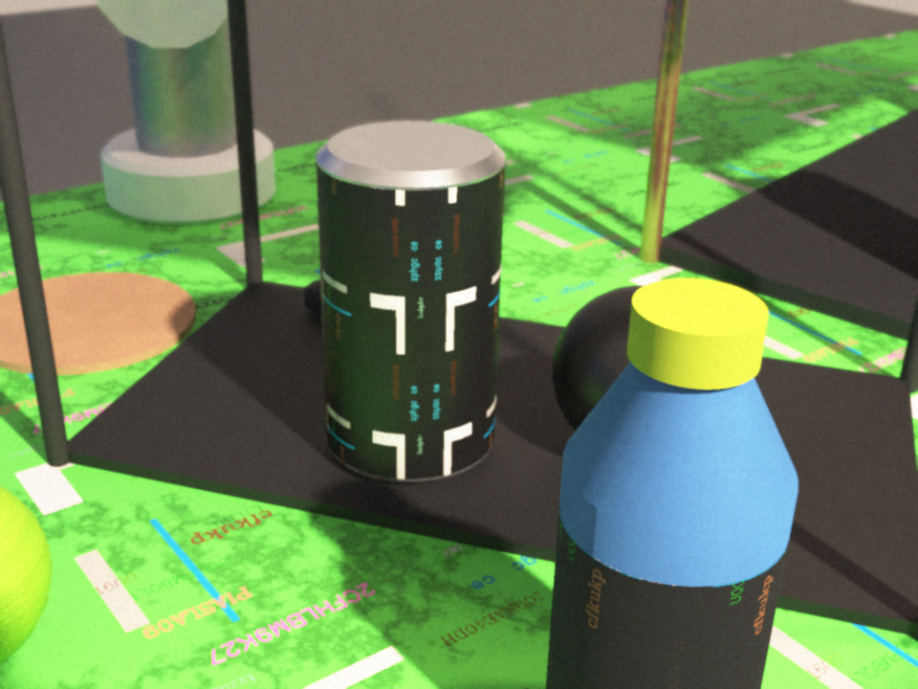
Query: The bottle at pixel (674, 505) vs the spot at (273, 565), which is nearer the lens? Answer in a sentence.
Result: That would be the bottle at pixel (674, 505).
Query: What's the range from the camera to the coaster at pixel (99, 322) (mm)? Tell me briefly.
Result: 547 millimetres, roughly.
Query: Work out how far the spot at (345, 404) is from the camera's viewpoint. Answer in mm. Tell me briefly.
Result: Somewhere near 419 millimetres.
Query: delta depth the spot at (110, 353) vs the spot at (714, 405) (mm)? Answer in a sentence.
Result: The spot at (110, 353) is 267 millimetres farther back.
Query: What depth would a depth sensor at the camera report for the can at pixel (410, 297) (mm)? Tell me briefly.
Result: Depth: 389 millimetres.
Query: What's the z-distance of the spot at (371, 495) from the camera (mm)? Tell me briefly.
Result: Roughly 422 millimetres.
Query: how far apart the can at pixel (410, 297) and the coaster at pixel (99, 322)
Answer in mm. Tell me briefly.
Result: About 221 millimetres apart.
